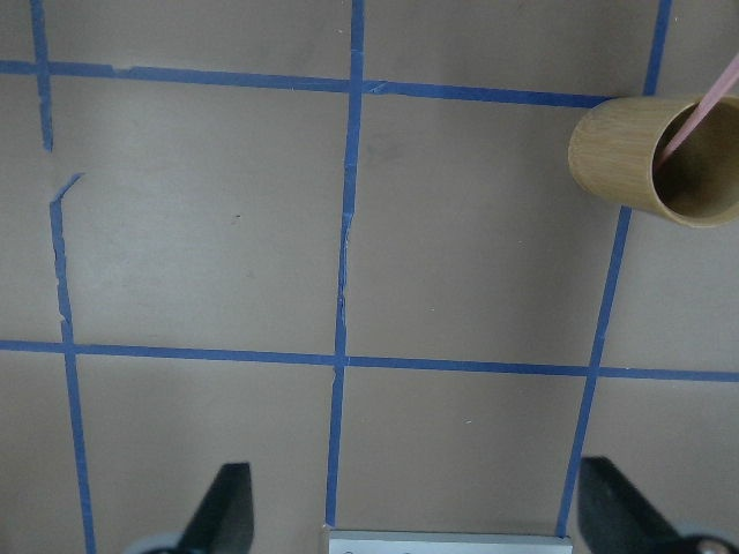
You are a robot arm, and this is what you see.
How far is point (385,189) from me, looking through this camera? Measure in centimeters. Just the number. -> 45.2
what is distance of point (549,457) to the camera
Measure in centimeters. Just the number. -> 53.3
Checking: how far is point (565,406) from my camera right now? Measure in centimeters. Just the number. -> 51.6
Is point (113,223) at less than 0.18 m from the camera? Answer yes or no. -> no
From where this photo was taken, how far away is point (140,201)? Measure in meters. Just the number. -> 0.450
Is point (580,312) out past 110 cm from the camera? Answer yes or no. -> no
